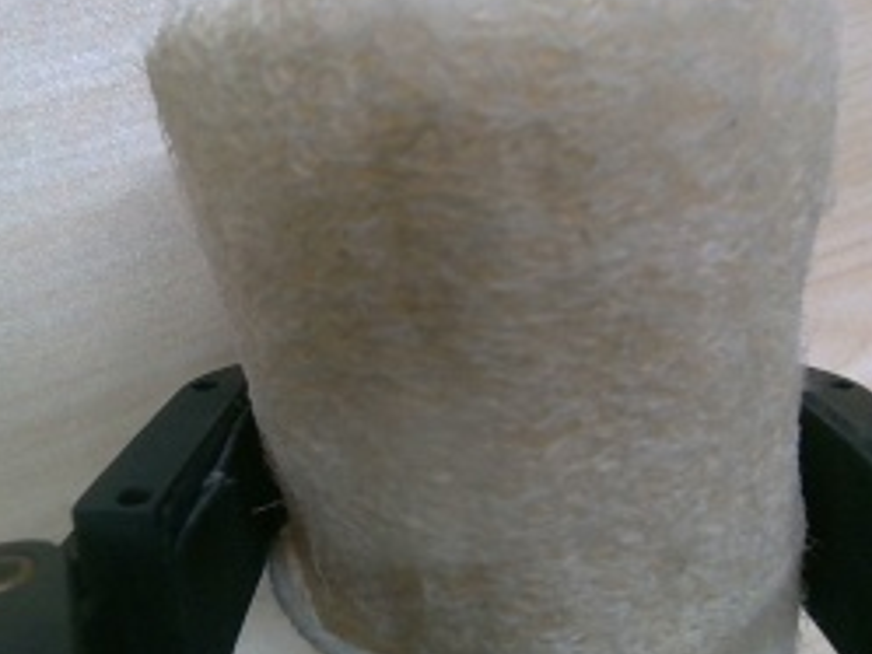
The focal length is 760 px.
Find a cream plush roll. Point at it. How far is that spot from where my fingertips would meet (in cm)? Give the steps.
Where the fingertips would meet: at (506, 414), depth ≈ 11.4 cm
Cream plush roll: at (499, 138), depth ≈ 5.1 cm
Forward = object depth - fingertip depth = 5.1 - 11.4 = -6.3 cm
Right of the fingertips ≈ -0.6 cm
Down from the fingertips ≈ -2.3 cm
Distance = sqrt(forward^2 + right^2 + down^2) = sqrt((-6.3)^2 + (-0.6)^2 + (-2.3)^2) = 6.7 cm
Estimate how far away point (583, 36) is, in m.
0.050
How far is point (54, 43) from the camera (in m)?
0.100
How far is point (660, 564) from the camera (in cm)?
6.5
